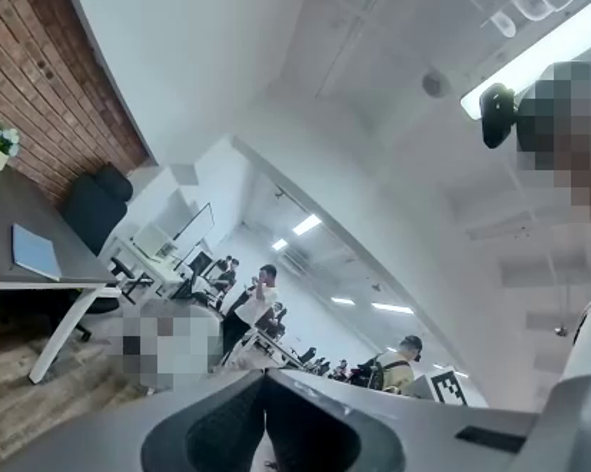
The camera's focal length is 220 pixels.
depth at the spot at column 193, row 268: 3.65 m
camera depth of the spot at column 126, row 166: 1.36 m
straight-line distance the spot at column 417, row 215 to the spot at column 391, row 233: 0.48 m
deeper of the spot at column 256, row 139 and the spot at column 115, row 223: the spot at column 256, row 139
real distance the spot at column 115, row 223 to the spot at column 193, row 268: 2.49 m
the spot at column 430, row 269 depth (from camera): 2.27 m
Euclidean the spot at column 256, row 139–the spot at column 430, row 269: 2.27 m
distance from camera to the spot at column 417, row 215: 2.36 m
